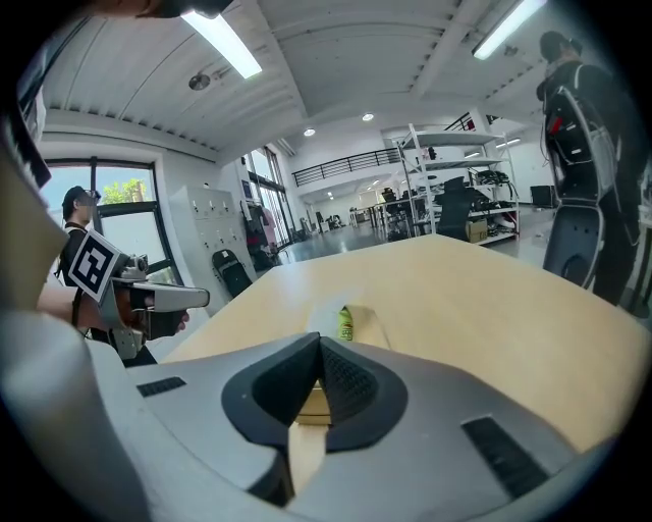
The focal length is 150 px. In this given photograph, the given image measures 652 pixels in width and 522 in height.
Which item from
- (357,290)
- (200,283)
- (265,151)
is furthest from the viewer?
(265,151)

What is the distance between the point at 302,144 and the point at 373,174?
2.74 m

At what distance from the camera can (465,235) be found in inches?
47.21

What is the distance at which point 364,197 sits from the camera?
477.1cm

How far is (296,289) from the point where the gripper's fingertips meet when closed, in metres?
0.47

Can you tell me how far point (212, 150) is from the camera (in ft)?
7.04

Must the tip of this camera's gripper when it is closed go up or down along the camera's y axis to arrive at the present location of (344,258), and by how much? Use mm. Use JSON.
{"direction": "up", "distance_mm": 56}

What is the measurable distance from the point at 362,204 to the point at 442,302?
5.05 metres

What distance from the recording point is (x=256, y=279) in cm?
252.6

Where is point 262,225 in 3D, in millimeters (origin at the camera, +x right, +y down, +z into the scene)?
(-1324, -730, 3199)

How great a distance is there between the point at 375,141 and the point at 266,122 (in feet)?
14.02

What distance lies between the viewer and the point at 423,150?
5.318 ft

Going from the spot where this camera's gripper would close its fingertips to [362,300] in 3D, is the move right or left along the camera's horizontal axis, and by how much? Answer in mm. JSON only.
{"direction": "right", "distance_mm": 110}

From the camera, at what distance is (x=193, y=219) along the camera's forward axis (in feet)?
4.79

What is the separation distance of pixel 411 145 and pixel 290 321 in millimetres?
2842

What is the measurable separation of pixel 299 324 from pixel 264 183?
4.84m

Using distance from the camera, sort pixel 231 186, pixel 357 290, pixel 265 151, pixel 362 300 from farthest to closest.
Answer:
pixel 265 151 > pixel 231 186 > pixel 357 290 > pixel 362 300

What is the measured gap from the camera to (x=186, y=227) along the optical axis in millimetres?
1498

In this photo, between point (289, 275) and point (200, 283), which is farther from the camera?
point (200, 283)

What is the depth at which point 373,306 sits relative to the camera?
13.70 inches

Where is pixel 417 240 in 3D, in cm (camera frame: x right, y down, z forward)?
(51.4, -10.3, 75.6)

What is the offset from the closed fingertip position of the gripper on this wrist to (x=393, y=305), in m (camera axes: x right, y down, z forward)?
(0.171, 0.054, 0.222)

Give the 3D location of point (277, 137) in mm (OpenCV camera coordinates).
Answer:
(-766, -2074, 2153)

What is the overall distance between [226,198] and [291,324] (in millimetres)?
2509

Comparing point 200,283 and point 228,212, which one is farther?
point 228,212

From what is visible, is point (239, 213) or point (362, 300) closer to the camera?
point (362, 300)

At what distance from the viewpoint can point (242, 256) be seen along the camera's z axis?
7.532 ft
